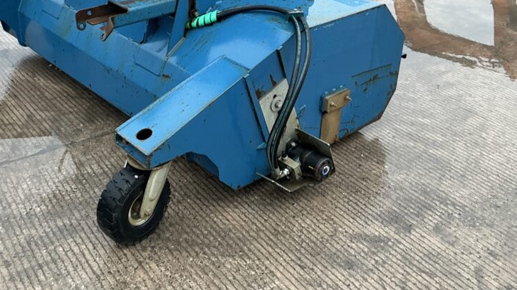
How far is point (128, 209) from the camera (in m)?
2.151
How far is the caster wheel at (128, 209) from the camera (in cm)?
220.0
